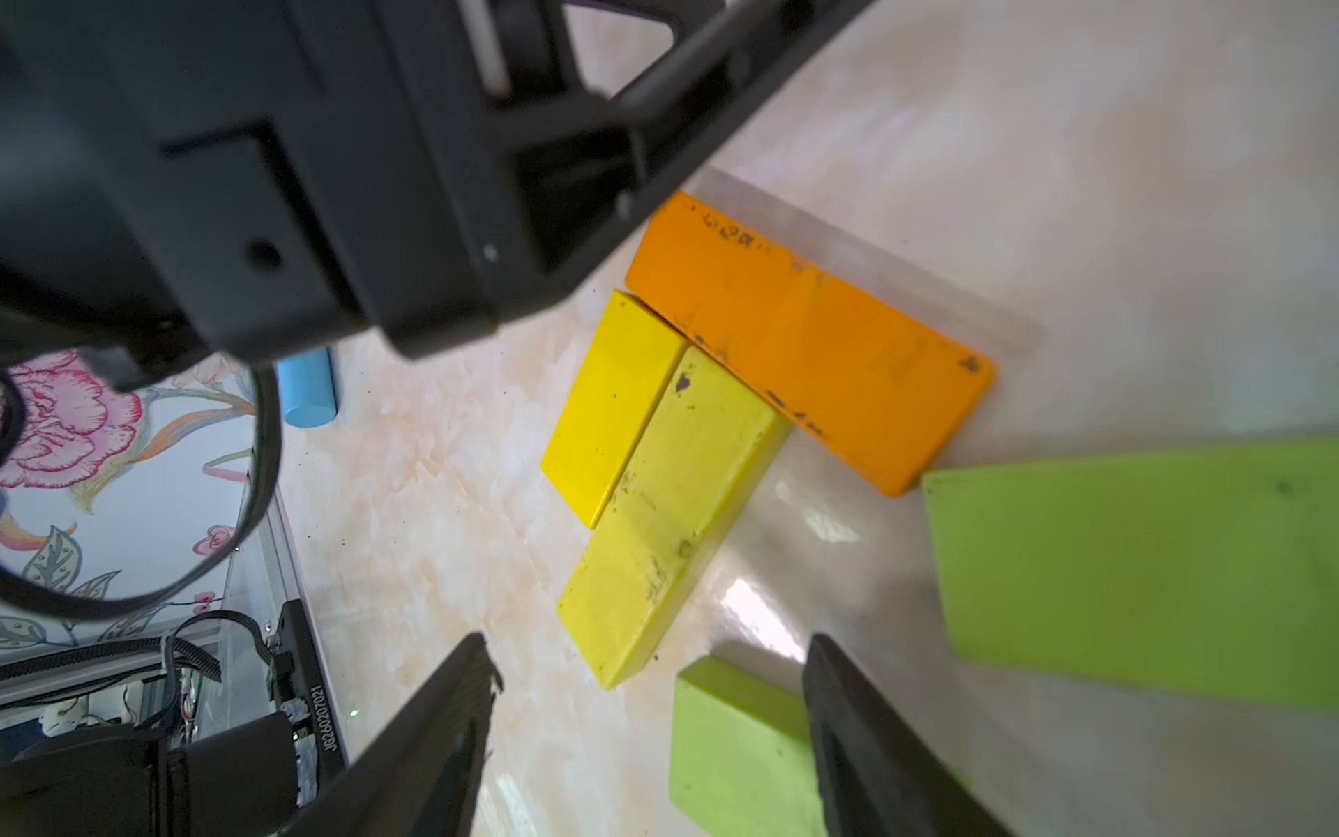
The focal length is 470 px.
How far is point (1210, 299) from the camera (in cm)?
7.2
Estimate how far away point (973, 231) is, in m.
0.092
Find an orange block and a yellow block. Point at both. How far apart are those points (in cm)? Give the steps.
Orange block: pixel (872, 381), depth: about 8.9 cm
Yellow block: pixel (713, 437), depth: about 11.1 cm
Gap across the image: about 3.0 cm
Depth gap = 11.1 - 8.9 = 2.2 cm
Distance = sqrt(gap across the image^2 + depth gap^2) = sqrt(3.0^2 + 2.2^2) = 3.7 cm
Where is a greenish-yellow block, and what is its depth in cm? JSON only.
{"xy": [1151, 568], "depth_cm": 6.5}
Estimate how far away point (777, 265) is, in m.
0.102
